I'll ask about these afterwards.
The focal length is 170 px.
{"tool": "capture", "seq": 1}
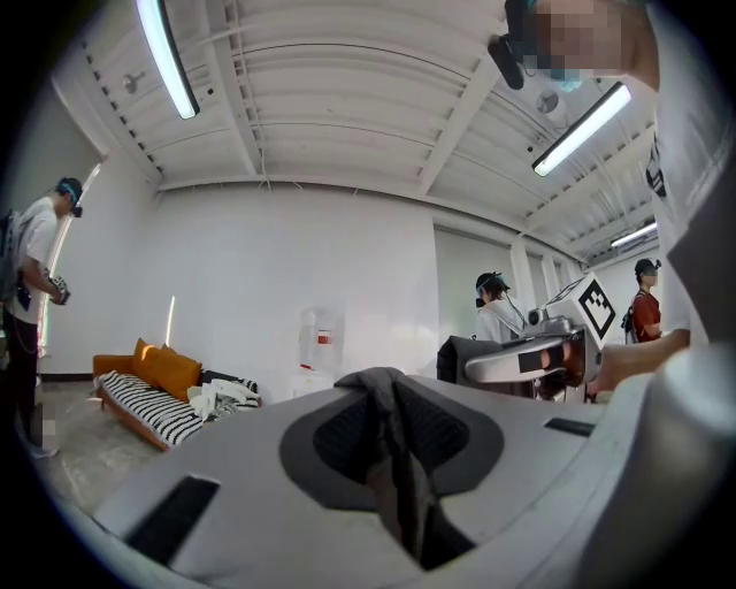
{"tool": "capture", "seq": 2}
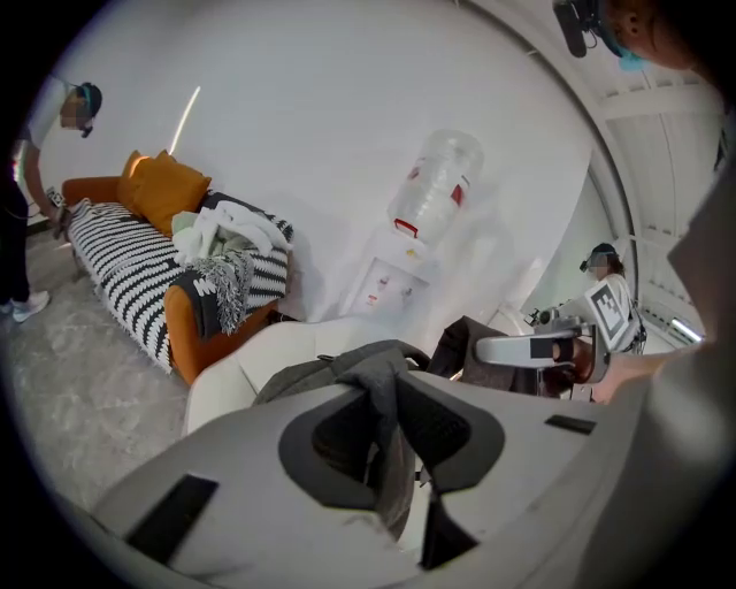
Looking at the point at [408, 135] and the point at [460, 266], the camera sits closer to the point at [408, 135].
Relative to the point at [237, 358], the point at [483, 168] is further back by 0.4m.
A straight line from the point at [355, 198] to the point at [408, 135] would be 0.4m long.
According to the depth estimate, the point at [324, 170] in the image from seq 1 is 1.7m from the camera.
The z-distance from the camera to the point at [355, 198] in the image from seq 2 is 0.8m.
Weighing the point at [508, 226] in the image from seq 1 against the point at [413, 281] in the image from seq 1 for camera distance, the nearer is the point at [413, 281] in the image from seq 1.
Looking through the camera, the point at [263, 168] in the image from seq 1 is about 1.4m away.
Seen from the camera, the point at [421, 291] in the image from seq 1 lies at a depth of 1.7m.
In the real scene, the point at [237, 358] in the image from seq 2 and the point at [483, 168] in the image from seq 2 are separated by 1.3m, point to point.
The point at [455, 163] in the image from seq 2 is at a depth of 0.5m.
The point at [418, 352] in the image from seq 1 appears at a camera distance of 1.6m.
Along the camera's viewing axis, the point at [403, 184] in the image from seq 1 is 1.8m out.
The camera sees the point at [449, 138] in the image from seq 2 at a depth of 0.5m.
